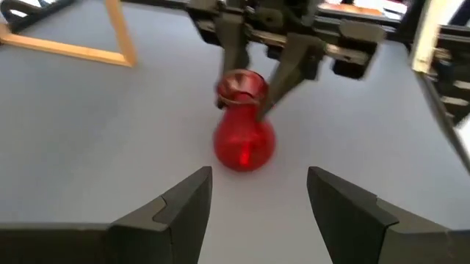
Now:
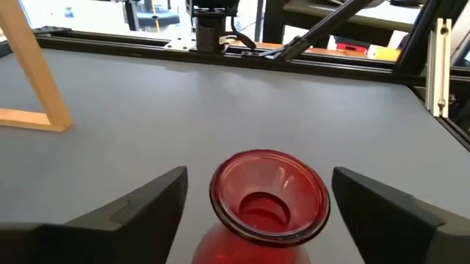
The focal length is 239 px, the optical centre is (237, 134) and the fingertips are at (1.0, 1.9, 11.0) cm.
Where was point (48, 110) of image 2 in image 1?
[125, 51]
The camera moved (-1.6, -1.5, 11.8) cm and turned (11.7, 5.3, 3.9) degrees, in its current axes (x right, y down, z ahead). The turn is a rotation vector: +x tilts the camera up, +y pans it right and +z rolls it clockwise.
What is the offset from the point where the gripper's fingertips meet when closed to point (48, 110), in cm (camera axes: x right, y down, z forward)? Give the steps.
Same point in image 1: (125, 51)
Lens distortion: small
With the camera's turn undone = (125, 51) rotated by (-11.7, -5.3, -3.9) degrees = (99, 108)
Parallax in x = 99 - 48 = 51 px
Pixels from centre = 99 - 237 = -138 px
Depth = (focal length · move right - pixels from centre · move ahead) / parallax = (239 · (-1.6) - (-138) · 11.8) / 51 = (-382.4 - (-1628.4)) / 51 = 1246 / 51 = 24.4 cm
Right of the camera ≈ -19.5 cm
Down from the camera ≈ -2.5 cm
Offset = (right, down, depth) - fingertips = (-19.5, -2.5, 24.4) - (1.0, 1.9, 11.0) = (-20.5, -4.4, 13.4) cm
Would the fingertips close on that exact spot? no
